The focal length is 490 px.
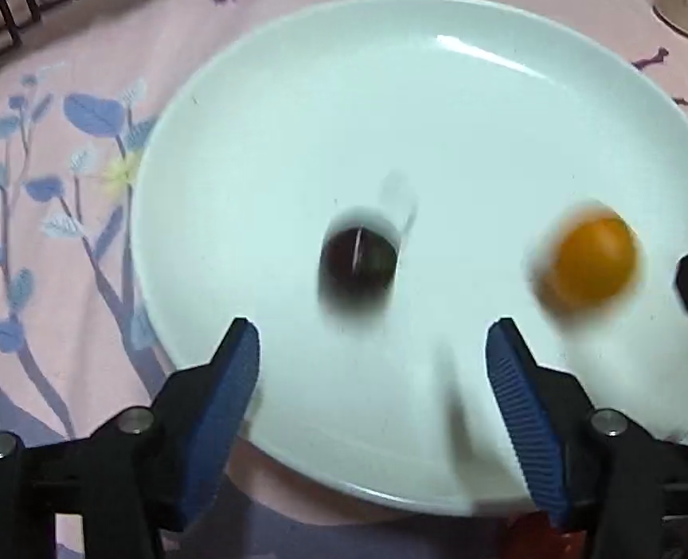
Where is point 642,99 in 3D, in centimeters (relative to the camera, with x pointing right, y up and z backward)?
(15.6, 8.9, -20.8)

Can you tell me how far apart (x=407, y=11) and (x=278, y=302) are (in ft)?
0.575

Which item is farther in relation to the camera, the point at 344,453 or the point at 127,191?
the point at 127,191

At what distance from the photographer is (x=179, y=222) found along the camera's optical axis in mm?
178

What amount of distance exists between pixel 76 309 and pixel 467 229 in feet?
0.551

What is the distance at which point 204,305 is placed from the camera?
0.538 feet

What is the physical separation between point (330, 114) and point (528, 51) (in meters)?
0.118

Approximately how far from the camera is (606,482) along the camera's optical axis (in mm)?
64

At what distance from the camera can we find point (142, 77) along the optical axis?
10.13 inches

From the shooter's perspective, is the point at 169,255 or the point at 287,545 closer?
the point at 287,545

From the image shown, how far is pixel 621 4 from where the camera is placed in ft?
0.992

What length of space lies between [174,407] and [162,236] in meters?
0.096

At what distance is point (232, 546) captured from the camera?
14.4 centimetres

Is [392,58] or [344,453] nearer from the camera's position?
[344,453]

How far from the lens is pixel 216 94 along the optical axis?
0.207 metres

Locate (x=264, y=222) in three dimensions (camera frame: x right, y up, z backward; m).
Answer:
(-0.032, 0.023, -0.198)

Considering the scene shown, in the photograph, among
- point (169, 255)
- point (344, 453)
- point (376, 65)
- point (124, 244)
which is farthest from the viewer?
point (376, 65)

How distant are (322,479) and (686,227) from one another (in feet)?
0.615

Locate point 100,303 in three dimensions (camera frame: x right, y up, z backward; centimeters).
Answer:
(-10.1, -1.3, -18.7)

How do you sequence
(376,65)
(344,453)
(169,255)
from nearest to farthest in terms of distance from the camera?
(344,453) < (169,255) < (376,65)

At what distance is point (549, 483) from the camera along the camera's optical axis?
7.4cm

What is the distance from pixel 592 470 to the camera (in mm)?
70

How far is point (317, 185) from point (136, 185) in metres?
0.077
